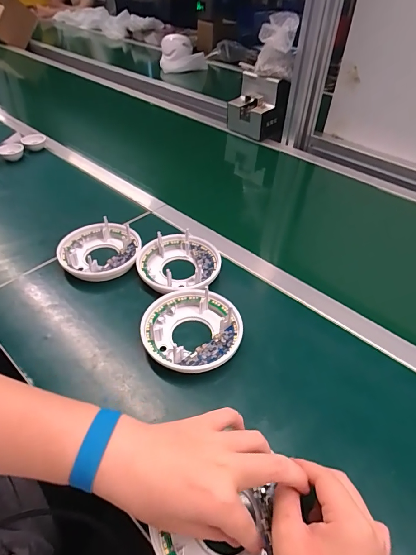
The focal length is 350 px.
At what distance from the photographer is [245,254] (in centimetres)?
61.2

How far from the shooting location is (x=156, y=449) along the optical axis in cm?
28.9

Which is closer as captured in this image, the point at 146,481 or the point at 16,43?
the point at 146,481

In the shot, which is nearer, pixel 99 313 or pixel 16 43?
pixel 99 313

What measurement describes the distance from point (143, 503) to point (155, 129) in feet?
3.996

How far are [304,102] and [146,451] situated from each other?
0.879 meters

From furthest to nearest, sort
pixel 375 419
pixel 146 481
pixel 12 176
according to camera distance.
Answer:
1. pixel 12 176
2. pixel 375 419
3. pixel 146 481

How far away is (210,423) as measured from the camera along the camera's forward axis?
329 mm

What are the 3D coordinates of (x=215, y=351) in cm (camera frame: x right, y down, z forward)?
(0.9, 9.4, 44.9)

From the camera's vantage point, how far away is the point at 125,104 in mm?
1243

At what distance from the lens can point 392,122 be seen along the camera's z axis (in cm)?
87.2

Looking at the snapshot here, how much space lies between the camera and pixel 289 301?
1.759 feet

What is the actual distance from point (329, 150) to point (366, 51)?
0.767 ft

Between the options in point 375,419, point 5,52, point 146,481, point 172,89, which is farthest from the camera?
point 5,52

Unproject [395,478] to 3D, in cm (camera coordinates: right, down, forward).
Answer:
(19.3, 20.7, 36.5)

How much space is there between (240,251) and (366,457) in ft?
1.170

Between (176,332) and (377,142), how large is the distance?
2.519 feet

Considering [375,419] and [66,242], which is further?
[66,242]

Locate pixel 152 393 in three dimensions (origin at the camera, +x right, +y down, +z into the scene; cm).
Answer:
(-6.7, 13.8, 42.4)

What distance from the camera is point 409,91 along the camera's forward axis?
2.709 feet

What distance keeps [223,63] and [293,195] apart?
762 millimetres

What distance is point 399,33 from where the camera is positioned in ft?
2.631

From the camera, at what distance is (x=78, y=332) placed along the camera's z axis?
48.4 centimetres
